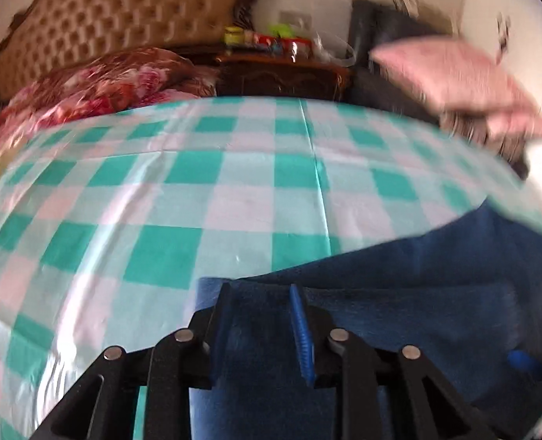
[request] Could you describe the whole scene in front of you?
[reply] A flat surface covered in green and white checks fills most of the view, and a dark navy fabric item lies on it near my black gripper fingers. Behind it, out of focus, are some reddish patterned fabric, a dark wooden piece of furniture with small items on it, and something pink and cushion-like on the right.
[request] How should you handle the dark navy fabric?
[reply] I should pinch its edge firmly and lift it slowly so it doesn't bunch up or drag the cover beneath it.
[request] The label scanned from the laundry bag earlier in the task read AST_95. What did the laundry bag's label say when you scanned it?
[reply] The label read AST_95.
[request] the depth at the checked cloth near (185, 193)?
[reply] 8.8 inches
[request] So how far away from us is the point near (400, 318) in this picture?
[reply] 5.1 inches
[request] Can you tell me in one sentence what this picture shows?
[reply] My gripper is at a dark navy piece of fabric lying on a green and white checked surface, with a blurry room behind it.
